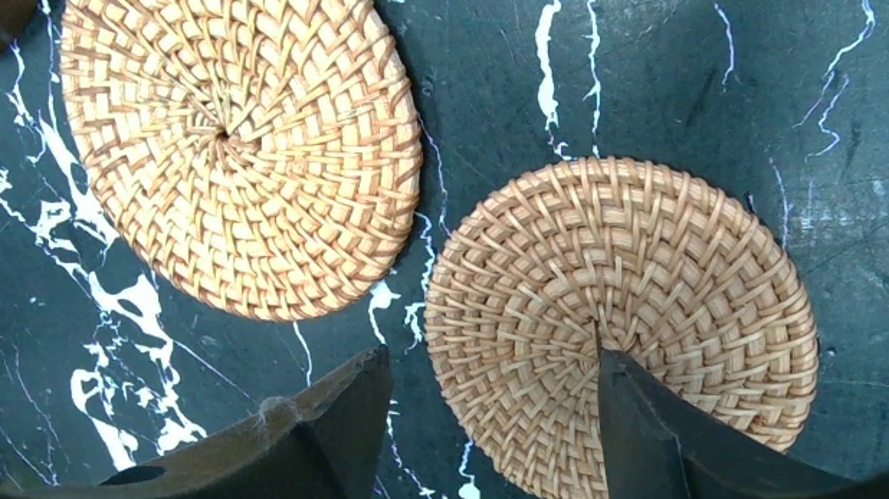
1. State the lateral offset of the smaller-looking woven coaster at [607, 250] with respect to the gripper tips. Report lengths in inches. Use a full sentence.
The lateral offset of the smaller-looking woven coaster at [607, 250] from the gripper fingertips is 1.1 inches to the right.
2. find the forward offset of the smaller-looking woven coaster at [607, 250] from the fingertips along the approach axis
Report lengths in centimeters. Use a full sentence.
The axial distance from the jaws to the smaller-looking woven coaster at [607, 250] is 1.2 centimeters.
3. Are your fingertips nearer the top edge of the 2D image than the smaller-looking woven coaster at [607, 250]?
No.
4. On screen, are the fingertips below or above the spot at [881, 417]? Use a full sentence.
The fingertips appear above the spot at [881, 417] in the picture.
